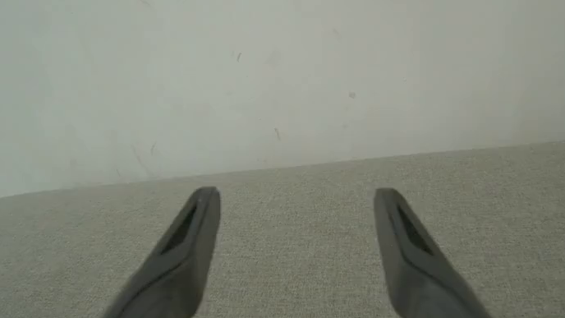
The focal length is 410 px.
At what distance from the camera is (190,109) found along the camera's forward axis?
650mm

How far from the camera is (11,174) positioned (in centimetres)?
82.7

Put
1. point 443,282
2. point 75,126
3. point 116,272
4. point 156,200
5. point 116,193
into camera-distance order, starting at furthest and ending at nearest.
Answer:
point 75,126
point 116,193
point 156,200
point 116,272
point 443,282

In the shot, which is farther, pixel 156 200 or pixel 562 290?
pixel 156 200

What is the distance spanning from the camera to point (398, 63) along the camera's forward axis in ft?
1.76

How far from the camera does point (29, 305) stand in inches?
13.42

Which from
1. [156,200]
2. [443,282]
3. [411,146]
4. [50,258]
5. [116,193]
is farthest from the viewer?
[411,146]

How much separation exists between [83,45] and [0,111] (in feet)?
0.81

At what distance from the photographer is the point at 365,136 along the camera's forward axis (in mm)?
602

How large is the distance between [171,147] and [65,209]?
210mm

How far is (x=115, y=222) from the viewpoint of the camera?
449 mm

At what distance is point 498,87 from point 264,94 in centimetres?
32.3

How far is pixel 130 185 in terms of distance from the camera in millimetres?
560

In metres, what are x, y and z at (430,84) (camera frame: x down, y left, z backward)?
(-0.101, -0.200, -0.540)

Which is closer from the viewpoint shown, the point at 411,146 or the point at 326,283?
the point at 326,283

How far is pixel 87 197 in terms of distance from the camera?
0.55 meters

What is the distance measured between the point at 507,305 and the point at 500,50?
0.37 meters

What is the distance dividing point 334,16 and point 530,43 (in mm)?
247

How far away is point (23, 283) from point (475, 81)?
0.55 meters

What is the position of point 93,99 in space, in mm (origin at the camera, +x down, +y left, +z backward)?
(-99, 316, -686)

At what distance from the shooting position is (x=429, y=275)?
8.0cm

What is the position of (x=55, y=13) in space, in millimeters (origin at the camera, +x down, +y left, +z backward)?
(-223, 347, -623)

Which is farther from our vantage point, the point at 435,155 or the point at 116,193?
the point at 116,193
